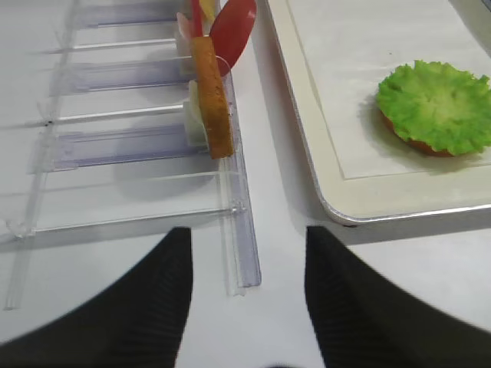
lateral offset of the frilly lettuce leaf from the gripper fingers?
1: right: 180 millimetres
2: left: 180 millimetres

1

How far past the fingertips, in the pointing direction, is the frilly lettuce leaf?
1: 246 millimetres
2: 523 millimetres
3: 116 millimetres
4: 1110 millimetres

1

